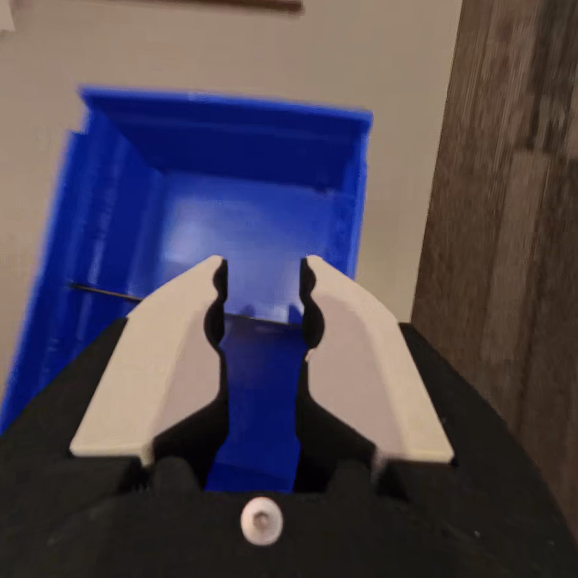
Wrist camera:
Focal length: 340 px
depth from camera for the surface at (284, 408)
(in inches) A rough figure will do. Format: JSON -> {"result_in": 12}
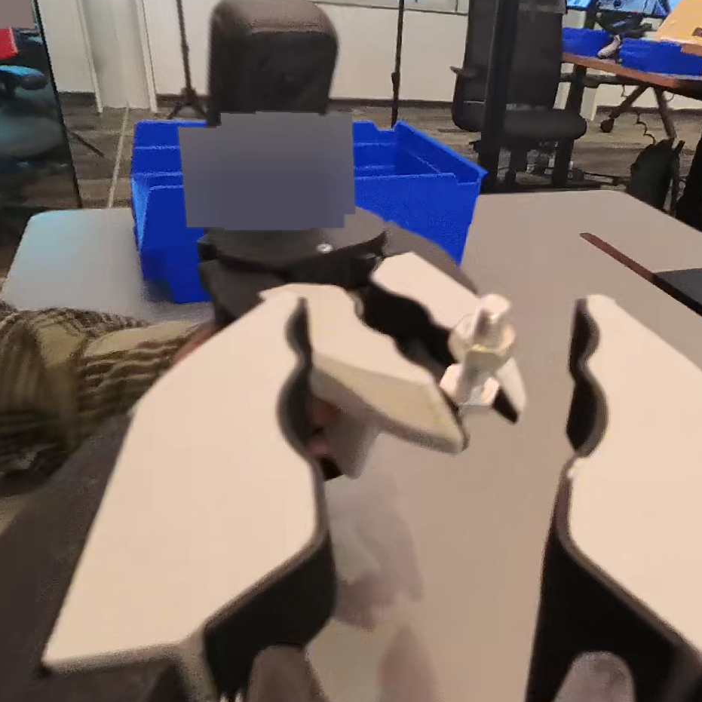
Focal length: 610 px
depth from camera for the surface at (565, 354)
(in inches) A rough figure will do. Format: JSON -> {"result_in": 18}
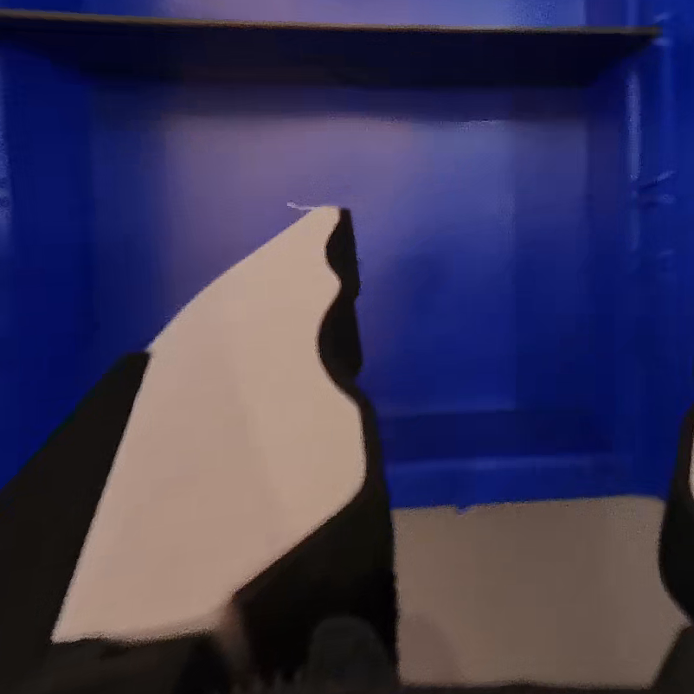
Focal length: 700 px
depth from camera for the surface at (22, 91)
(in inches) A rough figure will do. Format: JSON -> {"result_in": 10}
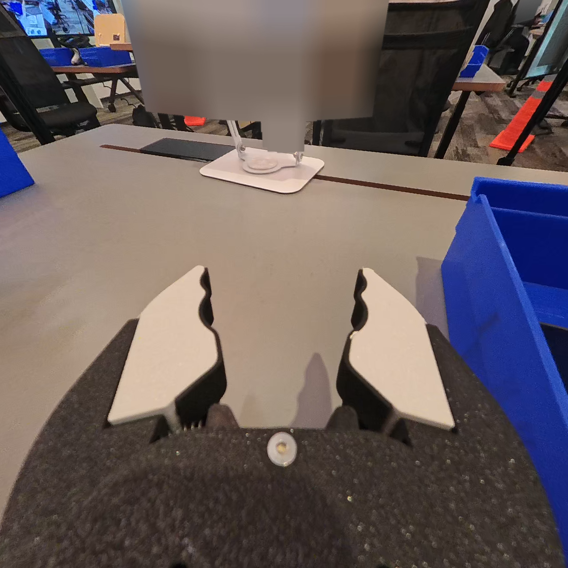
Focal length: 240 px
depth from camera for the surface at (404, 127)
(in inches) A rough figure will do. Format: JSON -> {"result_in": 41}
